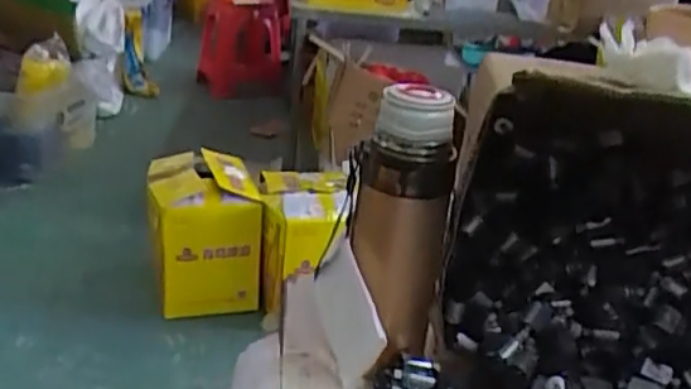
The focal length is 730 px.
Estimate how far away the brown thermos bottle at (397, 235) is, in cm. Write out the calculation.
Edge pixels: (427, 85), (388, 354)
Real size: about 19.6 cm
Size in pixels = sqrt((427 - 388)^2 + (354 - 85)^2) = 272 px
Depth = focal length * real size / size in pixels = 730 * 19.6 / 272 = 52.6 cm
